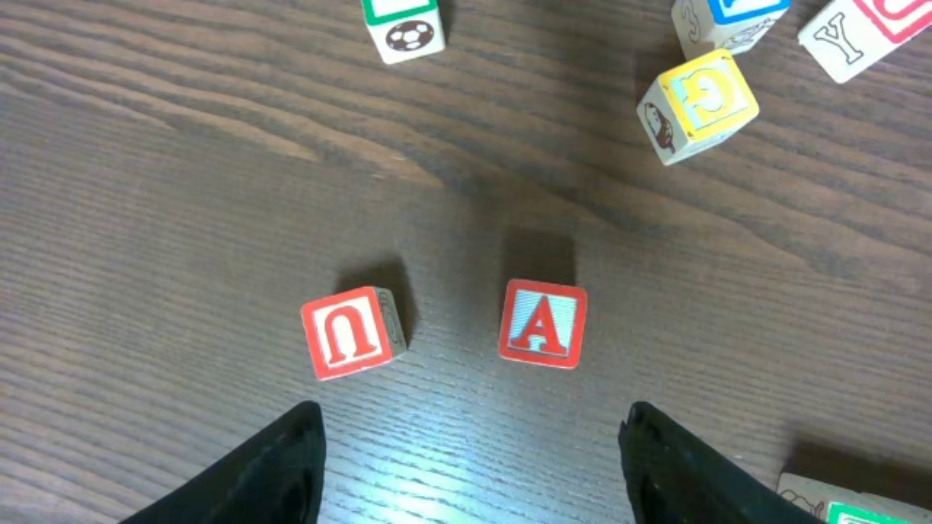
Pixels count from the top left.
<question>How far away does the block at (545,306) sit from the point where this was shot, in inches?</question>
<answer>around 6.9 in</answer>
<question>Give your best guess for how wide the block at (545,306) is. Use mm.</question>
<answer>around 29 mm</answer>
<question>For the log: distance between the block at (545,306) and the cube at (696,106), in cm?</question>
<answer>around 9.6 cm</answer>
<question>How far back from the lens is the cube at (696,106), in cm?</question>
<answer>around 18.0 cm</answer>
